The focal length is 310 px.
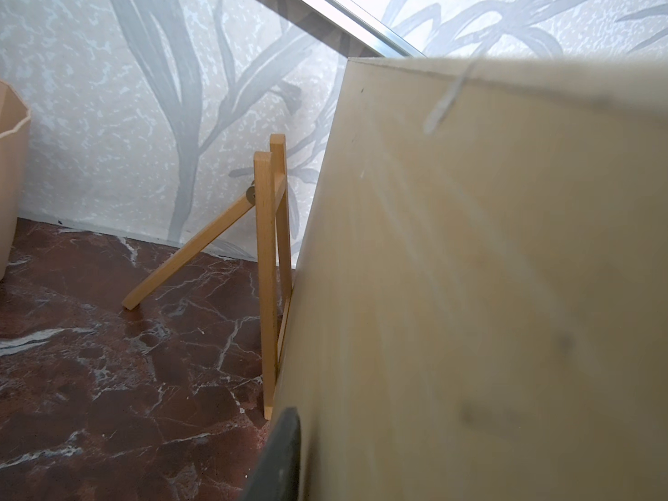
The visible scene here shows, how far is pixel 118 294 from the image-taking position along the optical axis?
383 millimetres

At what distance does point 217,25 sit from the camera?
15.01 inches

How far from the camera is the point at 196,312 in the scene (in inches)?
16.43

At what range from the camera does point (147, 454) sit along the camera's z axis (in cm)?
27.7

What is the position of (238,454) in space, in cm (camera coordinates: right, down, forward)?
(-9.8, 19.5, 31.2)

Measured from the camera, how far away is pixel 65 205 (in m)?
0.440

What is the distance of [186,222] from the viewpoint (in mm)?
517

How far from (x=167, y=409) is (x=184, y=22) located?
41.8 centimetres

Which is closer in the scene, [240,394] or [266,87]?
[240,394]

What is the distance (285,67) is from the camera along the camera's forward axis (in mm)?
433

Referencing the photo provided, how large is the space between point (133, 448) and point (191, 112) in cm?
38.3

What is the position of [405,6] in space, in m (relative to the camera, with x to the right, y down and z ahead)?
(0.102, -0.326, 0.436)

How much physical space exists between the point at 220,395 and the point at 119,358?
11.4 centimetres

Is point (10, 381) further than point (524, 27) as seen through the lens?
No

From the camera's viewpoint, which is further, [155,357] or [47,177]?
[47,177]

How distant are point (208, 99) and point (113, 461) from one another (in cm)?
40.4

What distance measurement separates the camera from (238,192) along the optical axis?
517 millimetres

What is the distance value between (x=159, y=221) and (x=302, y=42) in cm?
34.1

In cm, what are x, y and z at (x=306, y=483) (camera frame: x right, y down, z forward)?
(-0.9, 7.2, 10.1)

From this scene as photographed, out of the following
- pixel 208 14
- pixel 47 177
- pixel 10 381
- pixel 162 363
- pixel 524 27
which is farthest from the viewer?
pixel 524 27

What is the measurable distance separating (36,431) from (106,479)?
7.1 cm

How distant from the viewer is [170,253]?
0.475 m

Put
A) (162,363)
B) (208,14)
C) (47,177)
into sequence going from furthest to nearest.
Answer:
1. (47,177)
2. (208,14)
3. (162,363)
